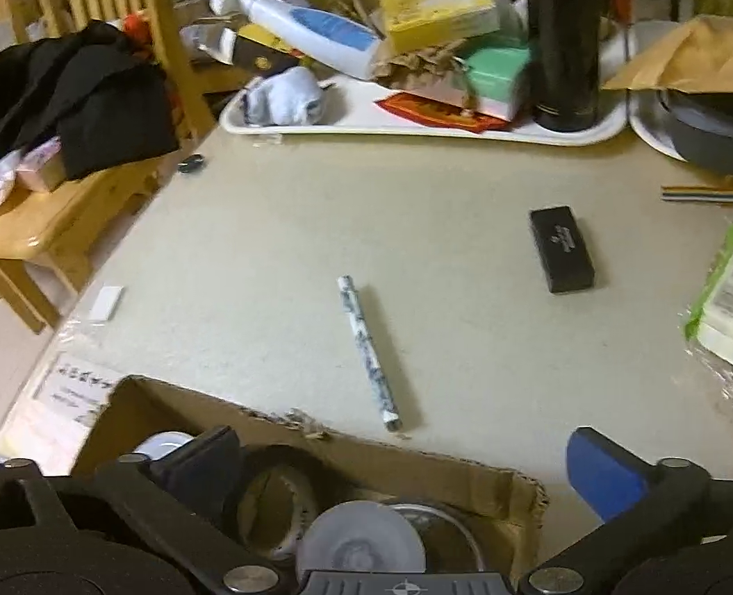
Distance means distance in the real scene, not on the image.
distance from the spot at (499, 155) to the spot at (301, 184) is roughly 17.8 centimetres
Measured in 3D, the distance from the spot at (395, 23) to the spot at (47, 333) is 112.7 centimetres.
From the viewpoint of this photo, the spot at (218, 68) is 90.2 centimetres away.
The Euclidean distance from the spot at (218, 68) to the spot at (323, 286) measures 72.1 centimetres.
Relative to the camera, the spot at (395, 23) sits at a depth of 41.6 centimetres.
In this image, the depth of the spot at (301, 184) is roughly 46.7 centimetres.
From the lens, the spot at (323, 286) is about 38.1 centimetres away.
The distance from the camera to the spot at (47, 333) is 112.0 centimetres.
